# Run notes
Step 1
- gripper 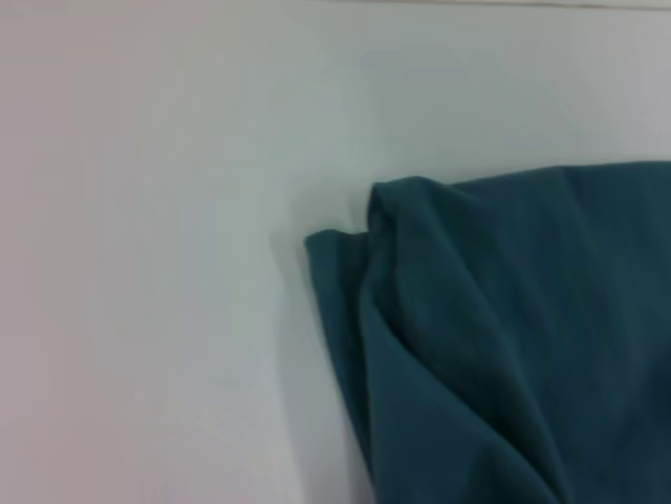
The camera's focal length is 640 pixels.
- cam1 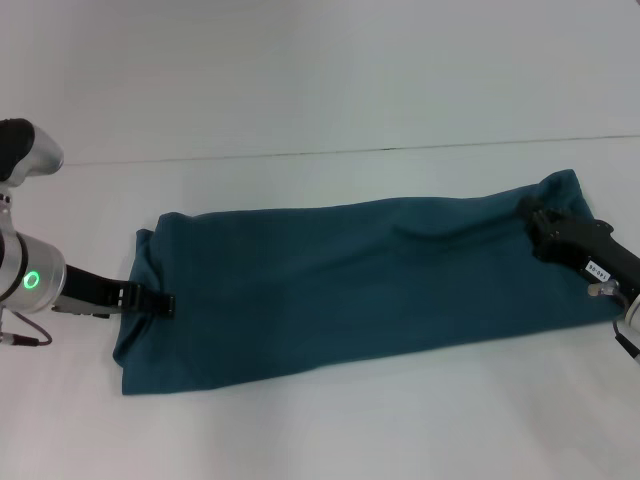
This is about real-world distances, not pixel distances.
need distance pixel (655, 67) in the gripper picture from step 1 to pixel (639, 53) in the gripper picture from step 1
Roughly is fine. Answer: 0.01 m
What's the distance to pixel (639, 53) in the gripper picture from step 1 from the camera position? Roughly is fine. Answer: 0.35 m
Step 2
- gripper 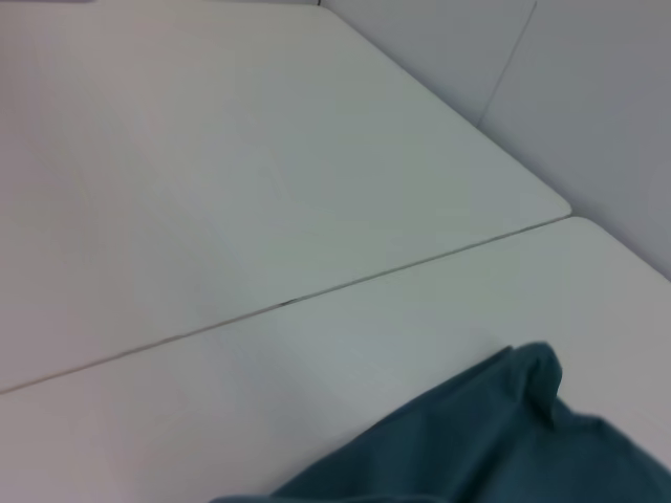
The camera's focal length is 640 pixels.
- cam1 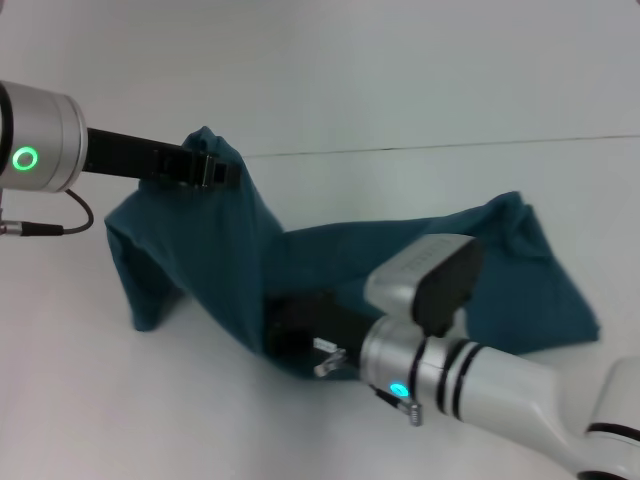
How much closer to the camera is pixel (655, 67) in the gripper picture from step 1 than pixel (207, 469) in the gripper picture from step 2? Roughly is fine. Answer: 0.06 m
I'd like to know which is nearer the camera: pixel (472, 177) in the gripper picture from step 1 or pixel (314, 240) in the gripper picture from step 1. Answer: Pixel (314, 240) in the gripper picture from step 1
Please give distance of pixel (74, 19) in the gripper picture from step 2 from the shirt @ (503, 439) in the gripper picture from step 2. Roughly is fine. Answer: 0.71 m
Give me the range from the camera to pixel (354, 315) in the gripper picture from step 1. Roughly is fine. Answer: 0.23 m
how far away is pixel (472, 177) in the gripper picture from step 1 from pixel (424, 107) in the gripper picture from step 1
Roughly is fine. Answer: 0.04 m
